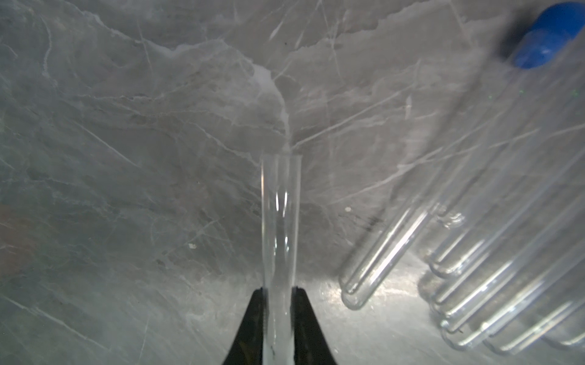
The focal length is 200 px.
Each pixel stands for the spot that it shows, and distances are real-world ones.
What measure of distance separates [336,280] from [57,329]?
0.778ft

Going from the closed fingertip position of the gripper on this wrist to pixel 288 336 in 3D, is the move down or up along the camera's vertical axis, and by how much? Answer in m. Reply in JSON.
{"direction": "down", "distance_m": 0.038}

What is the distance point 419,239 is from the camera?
4.35 inches

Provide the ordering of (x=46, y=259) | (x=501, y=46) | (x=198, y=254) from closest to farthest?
(x=501, y=46) → (x=198, y=254) → (x=46, y=259)

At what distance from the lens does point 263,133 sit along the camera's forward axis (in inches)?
4.90

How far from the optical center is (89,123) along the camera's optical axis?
151 mm

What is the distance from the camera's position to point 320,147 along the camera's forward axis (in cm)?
11.8

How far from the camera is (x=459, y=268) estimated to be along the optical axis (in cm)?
10.7

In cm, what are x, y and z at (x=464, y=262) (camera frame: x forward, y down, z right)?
(10.7, 3.9, 9.3)

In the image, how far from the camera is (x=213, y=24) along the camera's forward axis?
0.414 feet

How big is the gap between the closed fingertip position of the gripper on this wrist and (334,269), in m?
0.038

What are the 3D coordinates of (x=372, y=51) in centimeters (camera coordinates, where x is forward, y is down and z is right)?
(10.9, -6.6, 4.6)

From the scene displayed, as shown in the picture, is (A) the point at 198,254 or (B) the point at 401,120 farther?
(A) the point at 198,254

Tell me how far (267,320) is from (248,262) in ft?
0.121

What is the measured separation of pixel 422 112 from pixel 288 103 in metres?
0.072

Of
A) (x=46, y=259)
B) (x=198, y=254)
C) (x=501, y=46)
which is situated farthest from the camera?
(x=46, y=259)

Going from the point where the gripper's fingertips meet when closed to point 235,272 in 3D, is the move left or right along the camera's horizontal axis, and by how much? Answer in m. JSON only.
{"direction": "left", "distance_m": 0.033}

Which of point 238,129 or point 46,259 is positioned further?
point 46,259

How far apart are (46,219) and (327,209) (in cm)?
22.5

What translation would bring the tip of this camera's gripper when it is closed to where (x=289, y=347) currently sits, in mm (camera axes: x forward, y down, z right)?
(31, 45, 2)

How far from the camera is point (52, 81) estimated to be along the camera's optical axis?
0.156 meters

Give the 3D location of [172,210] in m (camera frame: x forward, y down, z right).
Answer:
(0.141, 0.018, -0.078)

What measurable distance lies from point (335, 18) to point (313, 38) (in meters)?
0.015

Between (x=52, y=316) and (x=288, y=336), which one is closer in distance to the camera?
(x=288, y=336)

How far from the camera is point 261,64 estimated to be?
12.2 centimetres

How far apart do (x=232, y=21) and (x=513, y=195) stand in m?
0.176

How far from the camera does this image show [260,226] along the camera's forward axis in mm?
129
